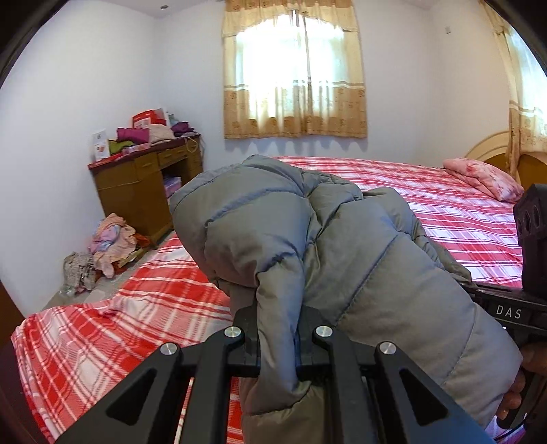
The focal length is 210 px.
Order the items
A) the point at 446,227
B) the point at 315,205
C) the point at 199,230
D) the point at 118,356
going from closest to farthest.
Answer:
the point at 199,230 < the point at 315,205 < the point at 118,356 < the point at 446,227

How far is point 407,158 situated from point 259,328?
2416 millimetres

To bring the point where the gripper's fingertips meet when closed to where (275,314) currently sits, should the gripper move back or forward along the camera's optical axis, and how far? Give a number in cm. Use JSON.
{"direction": "back", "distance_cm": 4.8}

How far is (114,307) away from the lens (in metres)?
0.269

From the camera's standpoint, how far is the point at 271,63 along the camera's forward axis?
1551 mm

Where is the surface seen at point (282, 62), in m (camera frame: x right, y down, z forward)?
(0.070, -1.669, 1.529)

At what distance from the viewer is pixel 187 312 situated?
10.70 inches

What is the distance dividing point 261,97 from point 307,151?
72.7cm

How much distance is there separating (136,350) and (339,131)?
7.061ft

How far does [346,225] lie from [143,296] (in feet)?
1.099

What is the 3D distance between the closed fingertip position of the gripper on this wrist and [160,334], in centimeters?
21.5

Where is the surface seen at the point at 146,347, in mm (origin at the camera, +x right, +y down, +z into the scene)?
(-173, 151, 214)

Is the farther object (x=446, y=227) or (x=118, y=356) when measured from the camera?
(x=446, y=227)

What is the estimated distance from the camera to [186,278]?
0.337m

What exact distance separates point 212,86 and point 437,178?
2192 mm

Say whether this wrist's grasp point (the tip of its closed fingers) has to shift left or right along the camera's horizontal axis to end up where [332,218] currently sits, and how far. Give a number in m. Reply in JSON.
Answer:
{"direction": "right", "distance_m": 0.040}

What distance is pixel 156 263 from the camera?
382mm

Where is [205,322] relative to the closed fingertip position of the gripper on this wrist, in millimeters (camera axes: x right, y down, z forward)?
(-95, 85, 128)

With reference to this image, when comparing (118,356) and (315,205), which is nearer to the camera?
(315,205)

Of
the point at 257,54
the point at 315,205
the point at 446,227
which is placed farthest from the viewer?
the point at 257,54

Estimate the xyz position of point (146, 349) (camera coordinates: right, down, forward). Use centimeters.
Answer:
(-17.2, 15.2, 21.0)

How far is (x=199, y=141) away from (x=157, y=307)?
2.159 meters

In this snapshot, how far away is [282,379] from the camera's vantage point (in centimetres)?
6.6

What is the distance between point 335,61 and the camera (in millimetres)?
1452

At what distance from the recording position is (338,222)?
0.137 meters

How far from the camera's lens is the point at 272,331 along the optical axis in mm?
77
